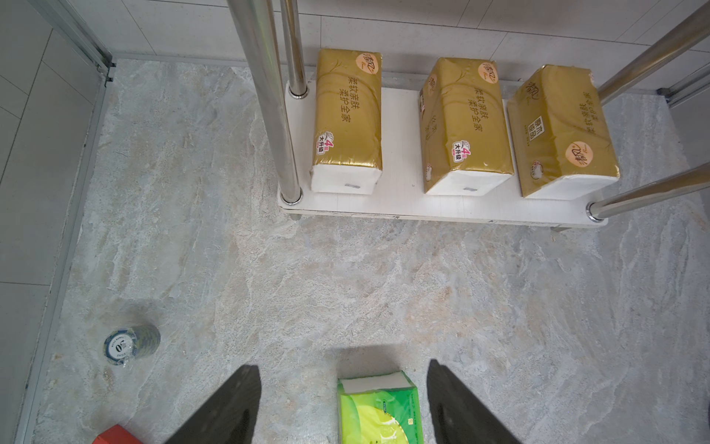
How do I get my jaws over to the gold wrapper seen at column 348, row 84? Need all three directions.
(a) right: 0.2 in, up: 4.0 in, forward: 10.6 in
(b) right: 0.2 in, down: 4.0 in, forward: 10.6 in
a
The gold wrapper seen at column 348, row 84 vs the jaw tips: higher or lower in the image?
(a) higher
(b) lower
a
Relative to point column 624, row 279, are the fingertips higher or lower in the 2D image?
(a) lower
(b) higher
a
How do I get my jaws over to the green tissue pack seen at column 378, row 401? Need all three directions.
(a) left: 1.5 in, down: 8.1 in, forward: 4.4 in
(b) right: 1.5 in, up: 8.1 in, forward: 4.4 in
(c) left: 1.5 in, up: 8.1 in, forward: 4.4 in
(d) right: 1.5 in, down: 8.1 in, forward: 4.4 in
d
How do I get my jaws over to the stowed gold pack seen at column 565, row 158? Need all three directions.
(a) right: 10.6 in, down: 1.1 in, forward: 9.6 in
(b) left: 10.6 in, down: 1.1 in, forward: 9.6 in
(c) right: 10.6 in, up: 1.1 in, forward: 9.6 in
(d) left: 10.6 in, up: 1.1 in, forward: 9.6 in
c
